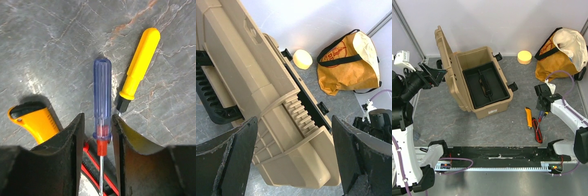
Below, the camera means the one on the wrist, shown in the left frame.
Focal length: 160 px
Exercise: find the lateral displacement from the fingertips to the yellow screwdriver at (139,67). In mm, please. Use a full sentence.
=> To be in line with the yellow screwdriver at (139,67), the fingertips should slide 47 millimeters right.
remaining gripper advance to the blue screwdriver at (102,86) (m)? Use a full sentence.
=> Depth-wise, along the approach, the blue screwdriver at (102,86) lies in front of the fingers by 0.040 meters.
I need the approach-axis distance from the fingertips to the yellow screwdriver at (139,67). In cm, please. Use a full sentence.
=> The forward offset of the yellow screwdriver at (139,67) from the gripper's fingertips along the tool axis is 5.7 centimeters.
